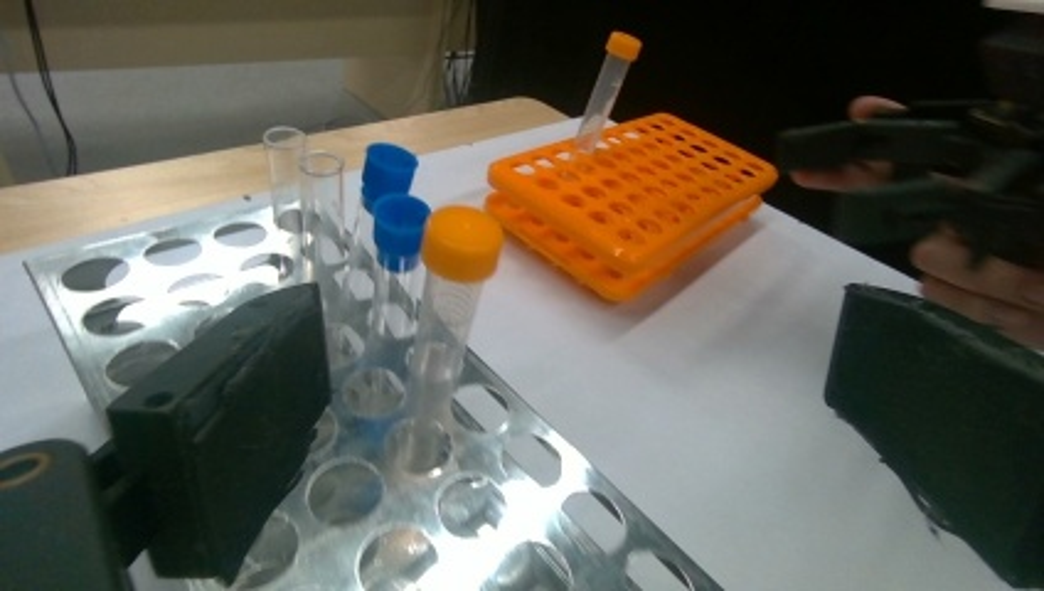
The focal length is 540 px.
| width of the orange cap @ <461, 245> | 1.9 centimetres |
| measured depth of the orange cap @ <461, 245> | 13.6 centimetres |
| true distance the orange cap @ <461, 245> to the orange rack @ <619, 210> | 23.3 centimetres |
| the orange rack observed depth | 35.1 centimetres |
